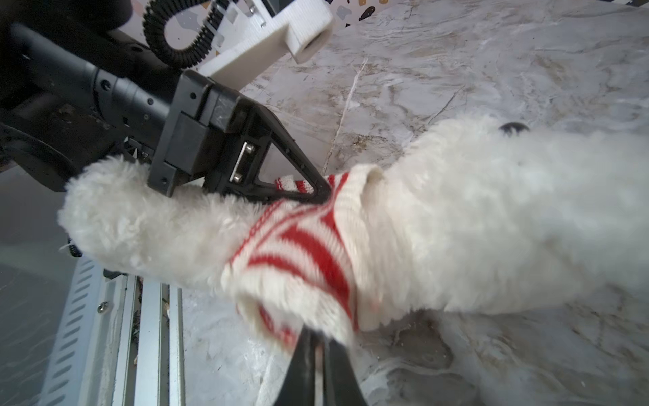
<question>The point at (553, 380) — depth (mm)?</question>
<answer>140</answer>
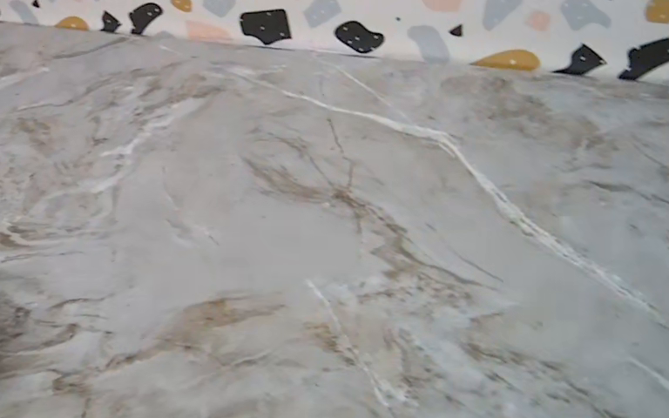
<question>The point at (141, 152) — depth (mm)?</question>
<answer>441</answer>
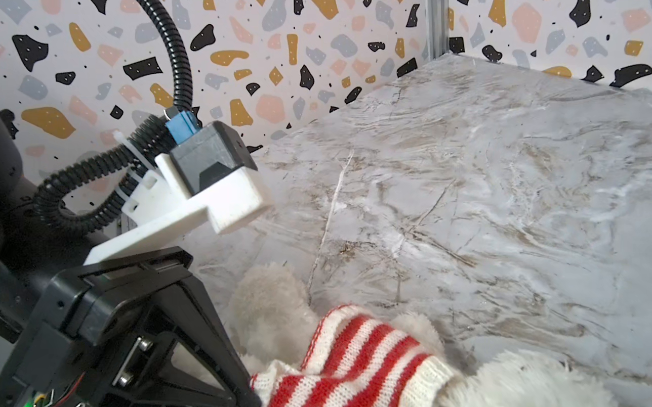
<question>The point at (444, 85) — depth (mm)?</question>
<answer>649</answer>
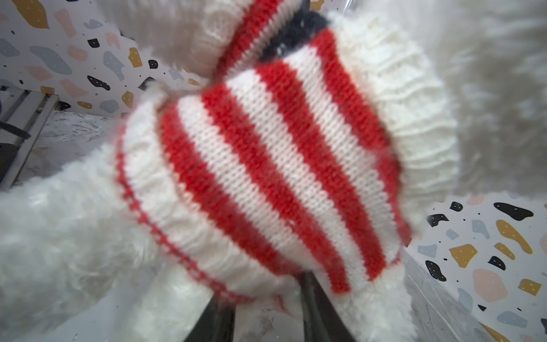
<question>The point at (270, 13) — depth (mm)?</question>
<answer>63</answer>
